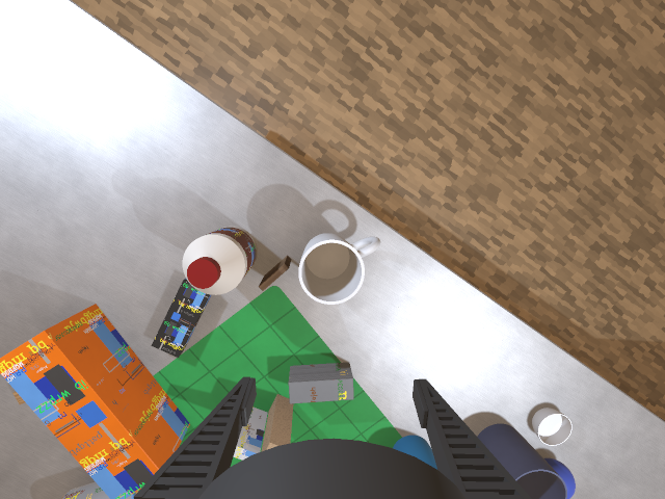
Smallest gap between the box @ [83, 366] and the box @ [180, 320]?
~3.7 cm
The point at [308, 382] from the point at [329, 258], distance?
~16.8 cm
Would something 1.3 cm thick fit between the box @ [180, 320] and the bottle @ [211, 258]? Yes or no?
Yes
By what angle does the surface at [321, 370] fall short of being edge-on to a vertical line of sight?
~0°
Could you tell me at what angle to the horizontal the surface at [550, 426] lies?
~0°
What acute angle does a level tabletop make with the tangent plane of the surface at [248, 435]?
~90°
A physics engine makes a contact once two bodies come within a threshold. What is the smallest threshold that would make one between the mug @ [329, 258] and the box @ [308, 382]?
~12.2 cm
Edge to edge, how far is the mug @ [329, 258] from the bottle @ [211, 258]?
~5.9 cm
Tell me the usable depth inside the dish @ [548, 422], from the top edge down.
~1.7 cm
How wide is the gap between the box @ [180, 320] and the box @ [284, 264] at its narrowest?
~7.2 cm
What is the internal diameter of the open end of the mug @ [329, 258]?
~6.8 cm
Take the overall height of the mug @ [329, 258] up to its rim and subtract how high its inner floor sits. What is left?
~9.3 cm
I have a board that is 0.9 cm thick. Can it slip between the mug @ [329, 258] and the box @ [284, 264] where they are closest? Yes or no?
Yes
